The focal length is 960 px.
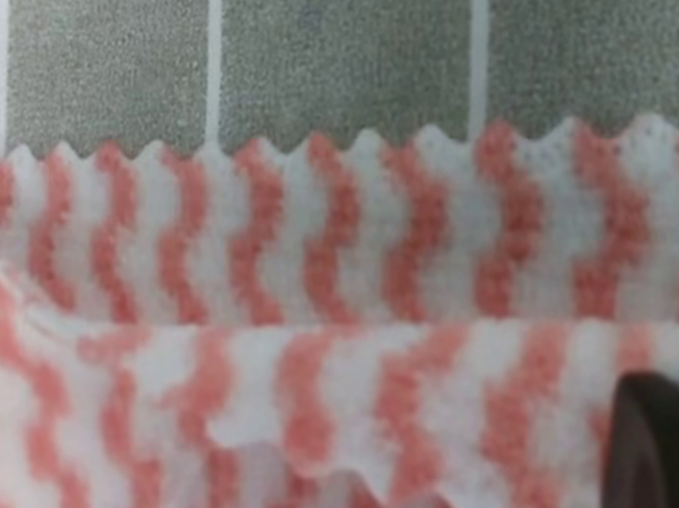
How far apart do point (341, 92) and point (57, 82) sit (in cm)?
5.9

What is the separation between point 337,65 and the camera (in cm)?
16.2

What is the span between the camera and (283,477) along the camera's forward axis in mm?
152

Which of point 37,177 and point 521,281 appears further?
point 37,177

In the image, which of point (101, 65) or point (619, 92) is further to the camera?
point (101, 65)

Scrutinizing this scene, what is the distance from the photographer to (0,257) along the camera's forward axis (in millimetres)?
185

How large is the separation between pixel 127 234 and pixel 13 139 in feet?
0.112

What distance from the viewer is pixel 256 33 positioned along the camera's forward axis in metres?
0.167

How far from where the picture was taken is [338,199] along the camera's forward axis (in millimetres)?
160

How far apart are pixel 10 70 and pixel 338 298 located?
0.083m

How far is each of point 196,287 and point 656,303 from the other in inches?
3.00

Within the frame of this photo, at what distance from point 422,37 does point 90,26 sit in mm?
66

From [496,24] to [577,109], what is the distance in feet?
0.062

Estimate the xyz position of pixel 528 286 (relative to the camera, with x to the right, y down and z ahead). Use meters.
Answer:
(0.029, 0.005, 0.148)

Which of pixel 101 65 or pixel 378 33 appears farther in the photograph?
pixel 101 65

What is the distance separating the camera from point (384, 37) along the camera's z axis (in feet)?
0.520

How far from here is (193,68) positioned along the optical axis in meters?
0.172

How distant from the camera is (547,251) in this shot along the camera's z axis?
14.7 cm

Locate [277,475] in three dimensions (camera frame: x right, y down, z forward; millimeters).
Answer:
(-10, 35, 152)

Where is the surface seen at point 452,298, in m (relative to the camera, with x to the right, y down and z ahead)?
(0.018, 0.007, 0.153)

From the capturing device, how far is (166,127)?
17.4 cm
